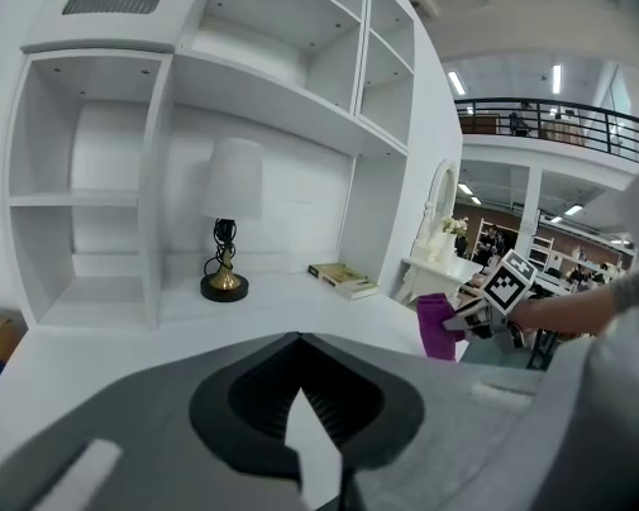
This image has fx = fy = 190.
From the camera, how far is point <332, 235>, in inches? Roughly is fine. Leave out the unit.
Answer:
33
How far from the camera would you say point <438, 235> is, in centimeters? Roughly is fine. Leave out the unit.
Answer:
144
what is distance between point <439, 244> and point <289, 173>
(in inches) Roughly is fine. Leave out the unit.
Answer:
53
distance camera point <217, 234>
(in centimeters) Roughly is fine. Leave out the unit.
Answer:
42
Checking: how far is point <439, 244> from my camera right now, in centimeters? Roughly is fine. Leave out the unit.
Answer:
142
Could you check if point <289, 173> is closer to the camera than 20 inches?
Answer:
no
